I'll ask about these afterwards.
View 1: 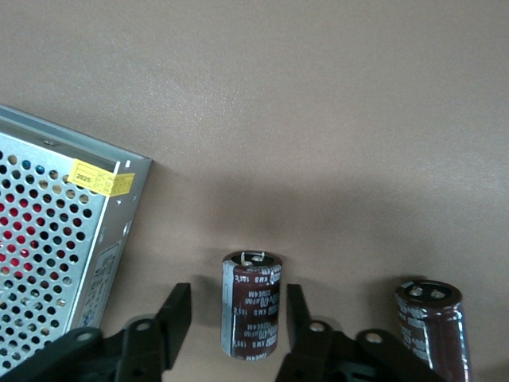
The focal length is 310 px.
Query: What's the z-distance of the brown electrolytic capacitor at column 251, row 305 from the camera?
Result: 144 mm
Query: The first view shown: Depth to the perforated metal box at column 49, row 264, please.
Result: 136 mm
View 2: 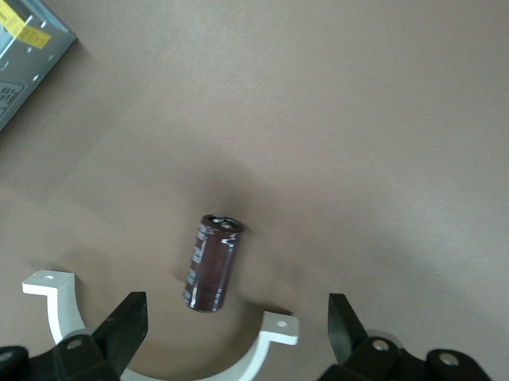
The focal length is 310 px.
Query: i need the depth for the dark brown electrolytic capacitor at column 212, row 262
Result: 203 mm
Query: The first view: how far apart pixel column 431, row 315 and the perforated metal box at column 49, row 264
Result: 179 mm
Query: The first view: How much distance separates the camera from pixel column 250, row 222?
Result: 168 mm
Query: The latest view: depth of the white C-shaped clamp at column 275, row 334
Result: 210 mm
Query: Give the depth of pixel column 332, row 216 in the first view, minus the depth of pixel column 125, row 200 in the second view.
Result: -59 mm
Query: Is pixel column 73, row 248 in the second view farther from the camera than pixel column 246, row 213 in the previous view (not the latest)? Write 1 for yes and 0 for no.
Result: 1
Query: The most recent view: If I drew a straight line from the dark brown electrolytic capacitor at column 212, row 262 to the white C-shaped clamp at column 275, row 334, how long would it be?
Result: 66 mm
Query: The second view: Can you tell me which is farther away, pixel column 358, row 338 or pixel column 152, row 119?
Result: pixel column 152, row 119
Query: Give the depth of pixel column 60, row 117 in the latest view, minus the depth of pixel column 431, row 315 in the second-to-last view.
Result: 69 mm
